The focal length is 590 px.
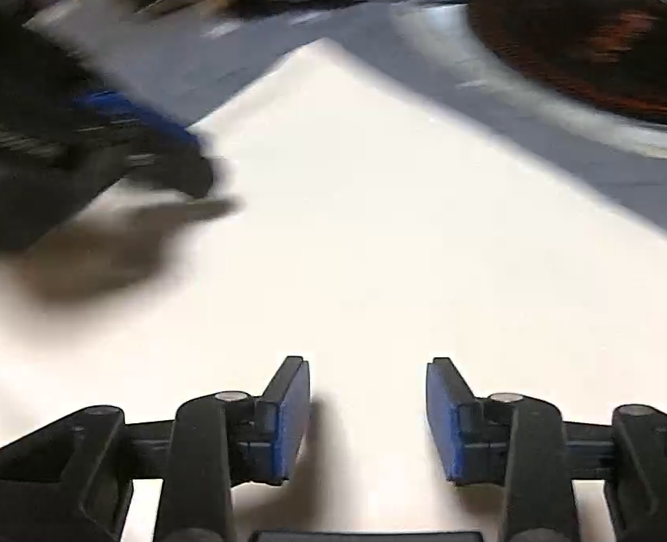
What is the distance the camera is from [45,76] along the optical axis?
0.200 metres

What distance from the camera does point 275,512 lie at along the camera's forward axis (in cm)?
16.3

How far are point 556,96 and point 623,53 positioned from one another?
0.093 metres

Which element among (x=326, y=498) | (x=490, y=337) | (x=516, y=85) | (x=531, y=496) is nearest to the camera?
(x=531, y=496)

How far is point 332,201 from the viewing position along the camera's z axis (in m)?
0.242

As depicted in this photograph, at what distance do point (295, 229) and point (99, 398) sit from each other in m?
0.099

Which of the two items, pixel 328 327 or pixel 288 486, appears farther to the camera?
pixel 328 327

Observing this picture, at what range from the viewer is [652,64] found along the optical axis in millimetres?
338

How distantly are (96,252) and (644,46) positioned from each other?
371 mm

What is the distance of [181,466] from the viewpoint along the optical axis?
0.250 feet

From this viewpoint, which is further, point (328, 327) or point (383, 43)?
point (383, 43)

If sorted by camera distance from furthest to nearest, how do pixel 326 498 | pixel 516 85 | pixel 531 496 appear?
pixel 516 85 > pixel 326 498 > pixel 531 496

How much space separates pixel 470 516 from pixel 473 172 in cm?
15.0

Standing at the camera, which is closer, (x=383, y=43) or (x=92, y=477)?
(x=92, y=477)

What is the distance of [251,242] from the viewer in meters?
0.228

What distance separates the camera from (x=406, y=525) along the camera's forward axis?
15.8 cm

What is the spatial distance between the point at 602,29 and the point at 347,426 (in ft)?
1.128

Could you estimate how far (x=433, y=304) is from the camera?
206mm

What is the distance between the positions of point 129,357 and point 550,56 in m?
0.301

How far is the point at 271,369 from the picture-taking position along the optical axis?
19.4 centimetres

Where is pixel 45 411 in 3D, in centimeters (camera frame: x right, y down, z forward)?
(-9.8, 4.9, 18.1)

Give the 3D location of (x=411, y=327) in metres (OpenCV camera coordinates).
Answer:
(0.026, 0.019, 0.201)

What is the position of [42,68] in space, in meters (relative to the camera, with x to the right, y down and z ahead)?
(-0.114, -0.076, 0.200)
